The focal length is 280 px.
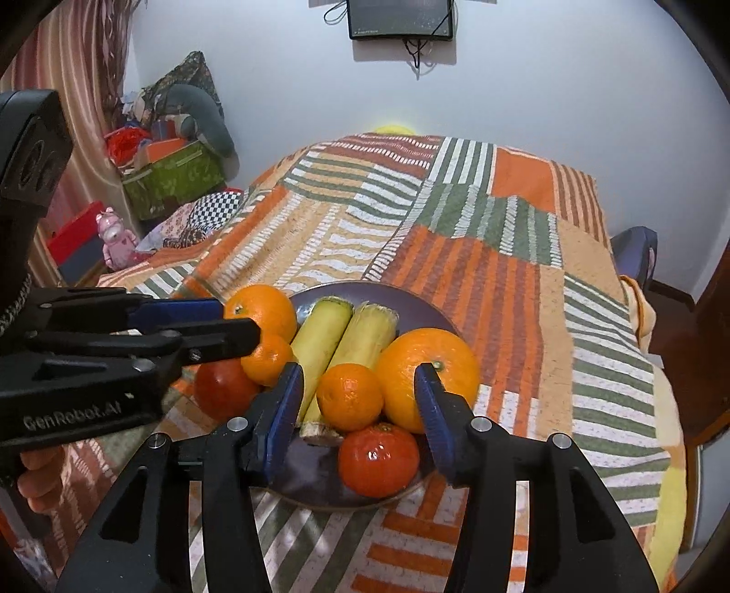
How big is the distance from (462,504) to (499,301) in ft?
0.63

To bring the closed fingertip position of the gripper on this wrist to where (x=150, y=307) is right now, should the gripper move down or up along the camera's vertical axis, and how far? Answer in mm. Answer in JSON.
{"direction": "up", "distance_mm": 34}

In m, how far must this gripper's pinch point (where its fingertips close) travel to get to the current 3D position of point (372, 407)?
0.02

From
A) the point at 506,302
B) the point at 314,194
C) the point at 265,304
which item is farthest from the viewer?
the point at 314,194

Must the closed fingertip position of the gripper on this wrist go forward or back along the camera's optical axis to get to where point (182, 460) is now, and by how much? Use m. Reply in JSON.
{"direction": "back", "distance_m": 0.070}

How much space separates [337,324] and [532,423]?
17.0cm

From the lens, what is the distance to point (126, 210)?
1139mm

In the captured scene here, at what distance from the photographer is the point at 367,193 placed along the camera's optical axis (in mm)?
376

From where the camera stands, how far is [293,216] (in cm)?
36.8

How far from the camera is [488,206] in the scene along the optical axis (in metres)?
0.34

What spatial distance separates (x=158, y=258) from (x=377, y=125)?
106.1 cm

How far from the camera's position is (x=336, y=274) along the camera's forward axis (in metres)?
0.30

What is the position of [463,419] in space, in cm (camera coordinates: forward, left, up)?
(8.0, -3.4, -3.7)

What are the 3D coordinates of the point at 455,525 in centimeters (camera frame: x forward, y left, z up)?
(12.2, -6.0, -13.4)

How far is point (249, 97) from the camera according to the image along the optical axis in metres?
1.06

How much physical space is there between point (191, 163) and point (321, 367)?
4.840 feet

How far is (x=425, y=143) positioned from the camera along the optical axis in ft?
1.46

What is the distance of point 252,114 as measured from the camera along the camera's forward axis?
113.4 centimetres

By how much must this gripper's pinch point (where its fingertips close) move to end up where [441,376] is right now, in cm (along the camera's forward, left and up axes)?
(1.7, -4.6, -0.4)

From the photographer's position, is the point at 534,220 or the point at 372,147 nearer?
the point at 534,220

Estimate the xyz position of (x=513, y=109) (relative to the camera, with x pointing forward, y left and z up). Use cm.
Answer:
(79.3, -62.6, 77.0)

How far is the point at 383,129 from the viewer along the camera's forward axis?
3.427 ft

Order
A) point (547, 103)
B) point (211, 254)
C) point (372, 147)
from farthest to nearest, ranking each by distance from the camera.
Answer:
point (547, 103), point (372, 147), point (211, 254)

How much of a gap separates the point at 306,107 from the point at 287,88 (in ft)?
0.47

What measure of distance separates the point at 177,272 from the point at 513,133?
1.22m

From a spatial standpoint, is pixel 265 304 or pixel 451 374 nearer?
pixel 451 374

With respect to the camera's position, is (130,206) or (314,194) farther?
(130,206)
